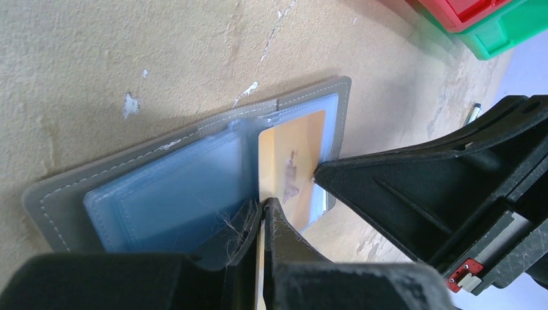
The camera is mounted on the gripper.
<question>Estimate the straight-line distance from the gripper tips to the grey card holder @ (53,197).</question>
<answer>8.9 centimetres.</answer>
